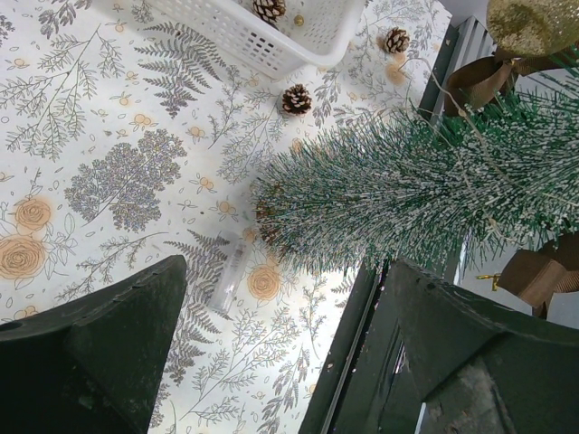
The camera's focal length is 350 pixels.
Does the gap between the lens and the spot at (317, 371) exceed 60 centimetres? No.
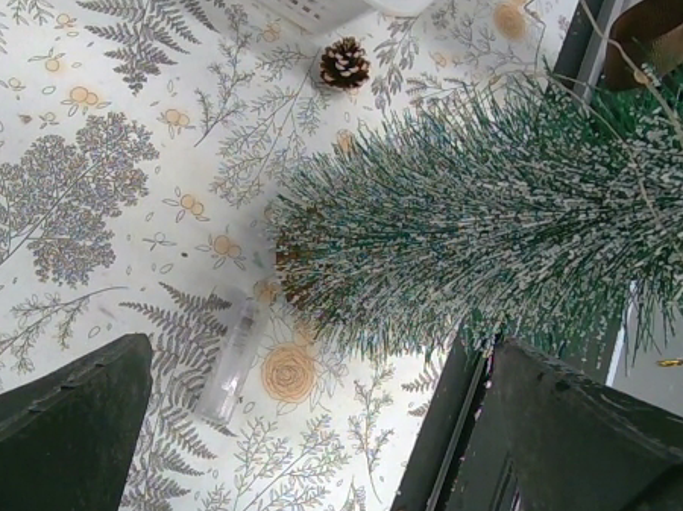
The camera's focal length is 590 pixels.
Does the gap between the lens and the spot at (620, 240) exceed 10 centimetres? Yes.
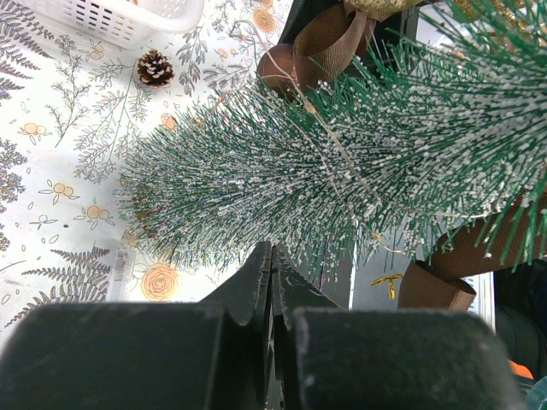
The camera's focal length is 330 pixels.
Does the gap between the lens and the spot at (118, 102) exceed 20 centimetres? Yes.
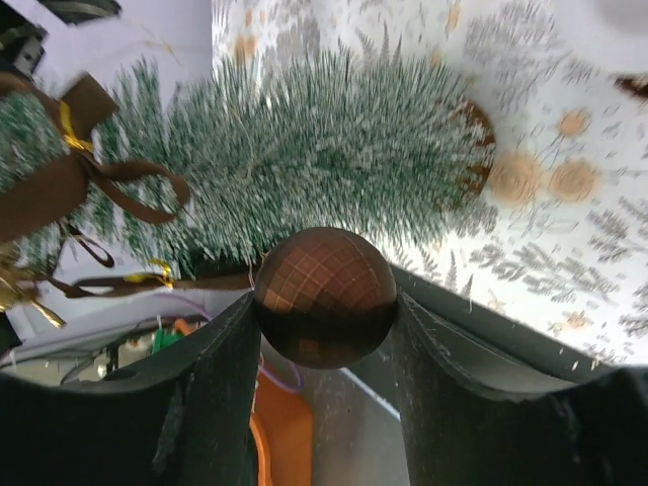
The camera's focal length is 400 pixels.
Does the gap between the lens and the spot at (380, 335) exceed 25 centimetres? No.
